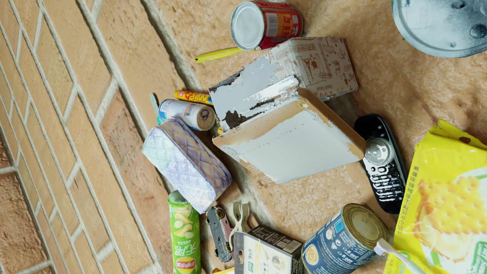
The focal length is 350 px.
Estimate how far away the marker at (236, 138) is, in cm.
65.7
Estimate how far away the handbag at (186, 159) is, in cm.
72.0
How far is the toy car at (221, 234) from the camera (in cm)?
75.1
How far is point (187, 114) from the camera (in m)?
0.71
